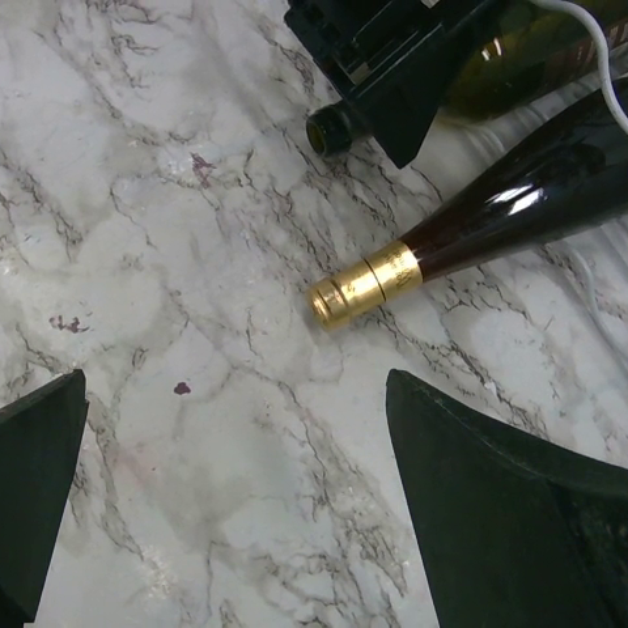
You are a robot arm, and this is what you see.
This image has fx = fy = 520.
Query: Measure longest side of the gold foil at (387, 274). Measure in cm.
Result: About 6.3 centimetres.
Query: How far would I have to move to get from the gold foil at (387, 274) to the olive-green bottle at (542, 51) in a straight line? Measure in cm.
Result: About 15.9 centimetres.
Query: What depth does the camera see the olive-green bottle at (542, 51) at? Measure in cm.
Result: Roughly 29.3 centimetres.
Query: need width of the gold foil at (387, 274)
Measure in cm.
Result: Around 2.7 centimetres, I'd say.
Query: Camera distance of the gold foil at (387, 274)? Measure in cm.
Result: 28.7 centimetres or so.
